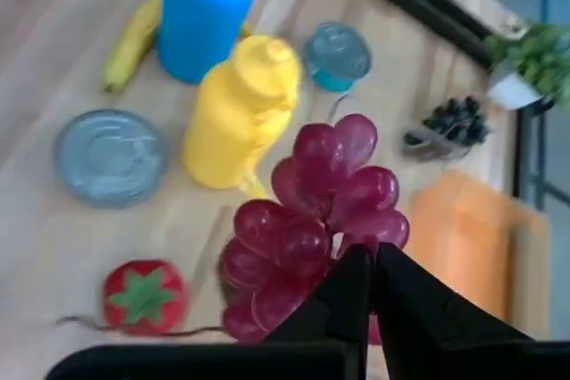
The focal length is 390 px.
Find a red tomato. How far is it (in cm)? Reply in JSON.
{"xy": [145, 296], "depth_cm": 29.2}
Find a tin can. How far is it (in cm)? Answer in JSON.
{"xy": [337, 52], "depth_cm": 49.0}
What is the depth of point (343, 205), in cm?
12.2
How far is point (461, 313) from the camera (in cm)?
6.6
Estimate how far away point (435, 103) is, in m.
0.597
